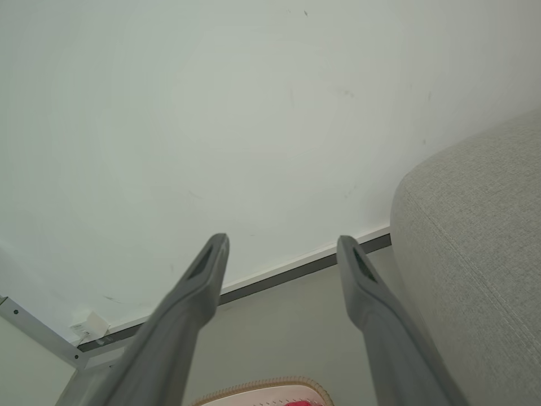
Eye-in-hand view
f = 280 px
Which of point x=109, y=234 and point x=532, y=239 is at the front, depth-wise? Tell me briefly. -> Weighing point x=109, y=234 against point x=532, y=239 for camera distance, the nearer is point x=532, y=239.
Do you think point x=325, y=263 or point x=330, y=387 is closer to the camera? Tell me briefly. -> Looking at point x=325, y=263 and point x=330, y=387, the camera sits closer to point x=330, y=387.
Could you estimate how far point x=11, y=37 is from the camera? Round it. Tell me briefly. -> Point x=11, y=37 is at a depth of 57 centimetres.
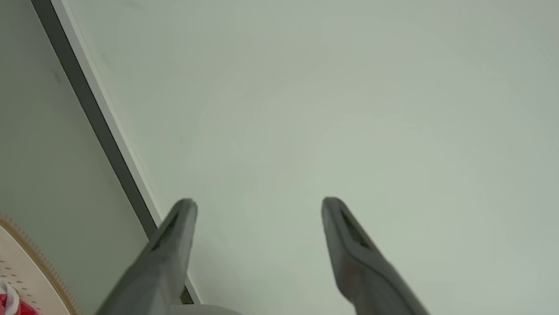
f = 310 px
Which of point x=138, y=182 and point x=120, y=71 is at the front, depth-wise? Tell me briefly. -> Weighing point x=138, y=182 against point x=120, y=71 for camera distance, the nearer is point x=120, y=71.
Do you think point x=321, y=152 or point x=45, y=260 is closer to the camera? Tell me briefly. -> Looking at point x=321, y=152 and point x=45, y=260, the camera sits closer to point x=45, y=260.
Could you estimate how far point x=57, y=143 is from the camera? Round it. Tell me briefly. -> Point x=57, y=143 is at a depth of 58 centimetres.
